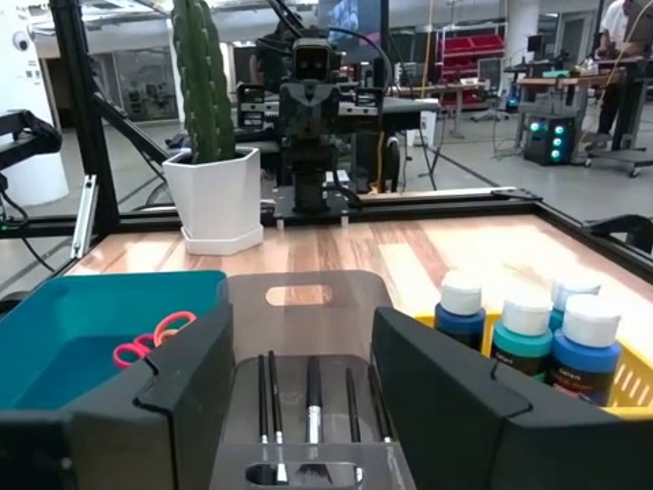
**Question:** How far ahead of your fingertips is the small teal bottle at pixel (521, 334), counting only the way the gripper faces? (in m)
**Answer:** 0.145 m

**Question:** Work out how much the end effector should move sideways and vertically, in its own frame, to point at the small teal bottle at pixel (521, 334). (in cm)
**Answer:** right 15.3 cm and down 9.3 cm

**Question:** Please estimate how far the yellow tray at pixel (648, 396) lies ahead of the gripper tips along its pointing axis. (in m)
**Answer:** 0.134 m

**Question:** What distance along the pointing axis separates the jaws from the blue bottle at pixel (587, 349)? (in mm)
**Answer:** 127 mm

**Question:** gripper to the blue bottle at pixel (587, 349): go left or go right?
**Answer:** right

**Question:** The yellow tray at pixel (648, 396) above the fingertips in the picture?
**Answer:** no

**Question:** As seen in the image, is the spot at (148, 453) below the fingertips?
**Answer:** yes

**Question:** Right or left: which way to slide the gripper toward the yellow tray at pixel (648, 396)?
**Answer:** right

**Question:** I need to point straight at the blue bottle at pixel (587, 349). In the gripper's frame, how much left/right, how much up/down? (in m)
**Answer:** right 0.182 m and down 0.092 m

